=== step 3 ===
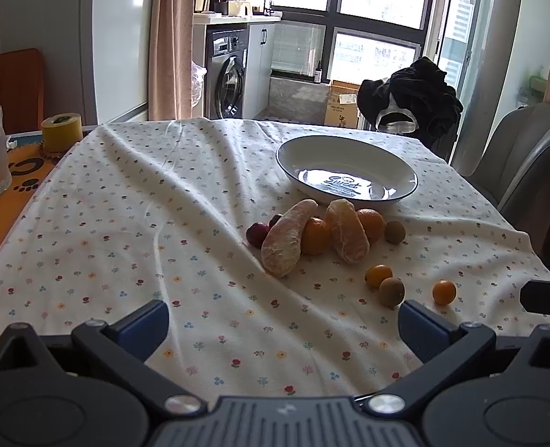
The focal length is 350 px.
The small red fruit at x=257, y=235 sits 14.2 inches from the camera.
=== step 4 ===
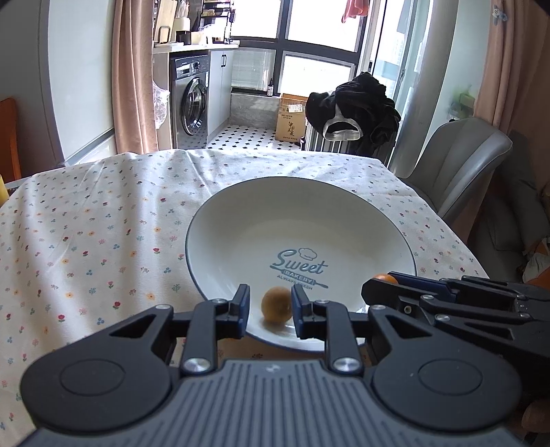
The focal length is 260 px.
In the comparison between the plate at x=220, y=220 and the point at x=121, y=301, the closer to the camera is the point at x=121, y=301.
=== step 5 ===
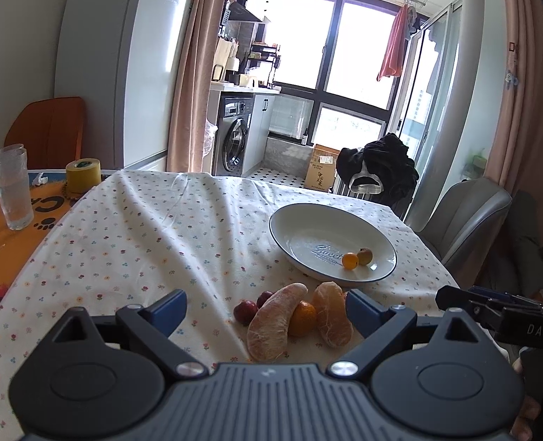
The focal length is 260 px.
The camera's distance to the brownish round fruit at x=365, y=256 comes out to 15.4 inches.
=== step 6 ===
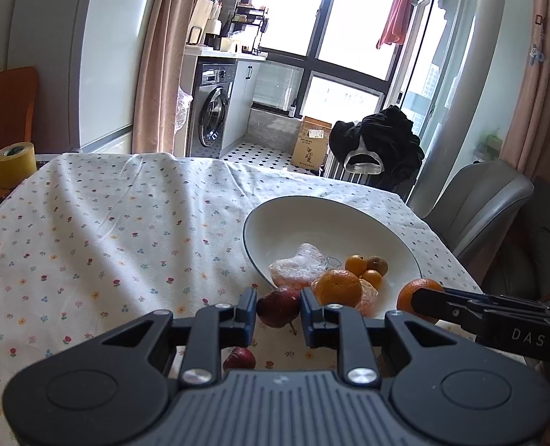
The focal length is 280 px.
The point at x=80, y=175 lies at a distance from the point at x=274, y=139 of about 102.6 inches.
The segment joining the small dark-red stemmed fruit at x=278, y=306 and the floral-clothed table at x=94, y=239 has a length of 8.7 inches.
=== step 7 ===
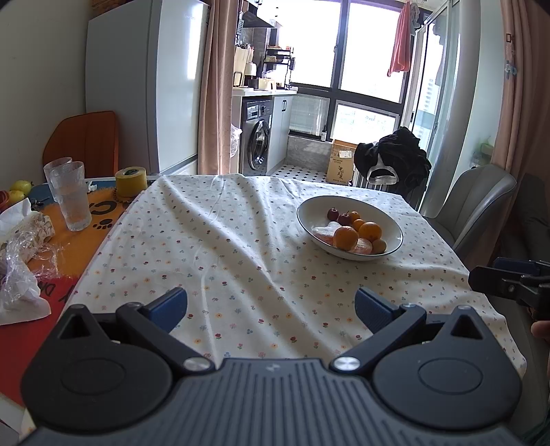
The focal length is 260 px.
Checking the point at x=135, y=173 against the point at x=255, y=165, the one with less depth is the point at x=135, y=173.
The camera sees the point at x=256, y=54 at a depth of 96.5 inches.
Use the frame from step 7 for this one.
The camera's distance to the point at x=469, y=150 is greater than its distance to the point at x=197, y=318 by 30.5 inches.
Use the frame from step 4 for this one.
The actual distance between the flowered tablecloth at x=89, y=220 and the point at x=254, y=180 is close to 8.1 inches.
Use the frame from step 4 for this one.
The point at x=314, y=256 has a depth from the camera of 9.7 inches.
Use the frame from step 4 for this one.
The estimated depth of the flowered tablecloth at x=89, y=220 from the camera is 9.9 inches.
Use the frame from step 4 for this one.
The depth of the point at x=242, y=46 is 84.7 inches.
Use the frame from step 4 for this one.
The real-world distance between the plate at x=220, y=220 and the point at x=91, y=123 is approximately 36.1 inches.
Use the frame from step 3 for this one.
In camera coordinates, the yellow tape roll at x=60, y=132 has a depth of 20.2 inches.
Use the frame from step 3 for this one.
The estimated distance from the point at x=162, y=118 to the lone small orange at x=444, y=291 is 51.9 inches.
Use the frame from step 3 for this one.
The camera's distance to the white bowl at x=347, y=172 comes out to 20.8 inches.
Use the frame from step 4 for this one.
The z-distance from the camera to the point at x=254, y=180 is 10.9 inches.
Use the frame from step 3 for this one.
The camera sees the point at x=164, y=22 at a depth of 44.9 inches.
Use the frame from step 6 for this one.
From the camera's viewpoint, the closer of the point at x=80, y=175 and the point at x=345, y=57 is the point at x=80, y=175.
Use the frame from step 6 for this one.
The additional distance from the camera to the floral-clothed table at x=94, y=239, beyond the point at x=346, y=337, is 6.7 inches.
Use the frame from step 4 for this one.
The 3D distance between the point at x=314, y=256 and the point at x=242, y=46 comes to 107.1 inches.
